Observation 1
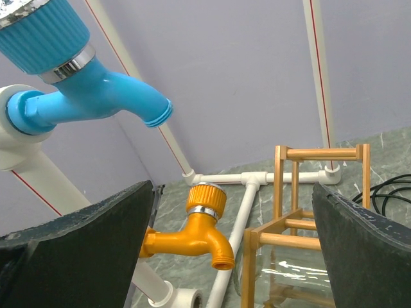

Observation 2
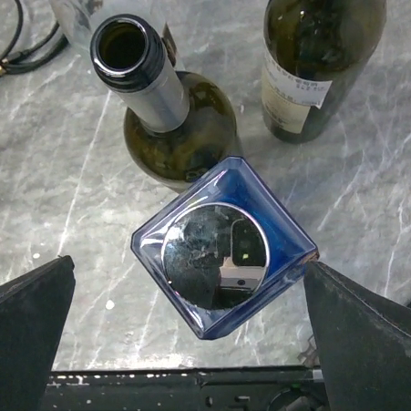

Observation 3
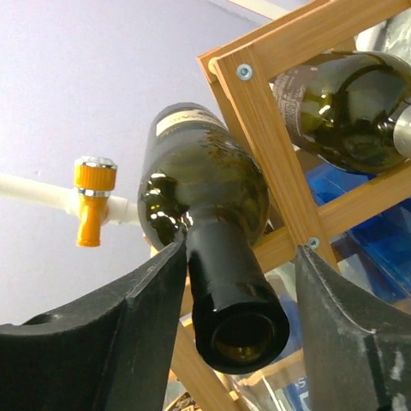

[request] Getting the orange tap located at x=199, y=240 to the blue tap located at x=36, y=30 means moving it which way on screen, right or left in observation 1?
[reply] Left
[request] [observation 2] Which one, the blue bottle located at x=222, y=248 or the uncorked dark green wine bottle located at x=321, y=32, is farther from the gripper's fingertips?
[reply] The uncorked dark green wine bottle
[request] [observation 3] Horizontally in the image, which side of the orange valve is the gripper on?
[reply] Right
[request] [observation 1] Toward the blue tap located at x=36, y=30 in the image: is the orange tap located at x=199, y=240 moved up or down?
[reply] Up
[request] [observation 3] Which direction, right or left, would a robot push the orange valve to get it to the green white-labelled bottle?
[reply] Right
